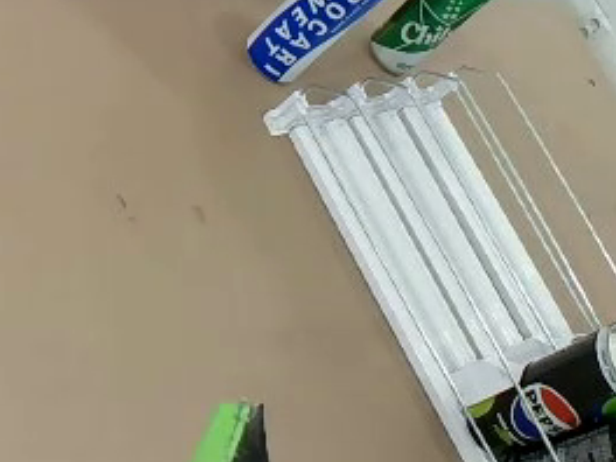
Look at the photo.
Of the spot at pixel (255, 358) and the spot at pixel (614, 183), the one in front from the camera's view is the spot at pixel (255, 358).
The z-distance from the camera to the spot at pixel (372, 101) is 716mm.
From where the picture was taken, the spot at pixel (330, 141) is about 671mm away.
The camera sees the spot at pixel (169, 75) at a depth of 601mm.
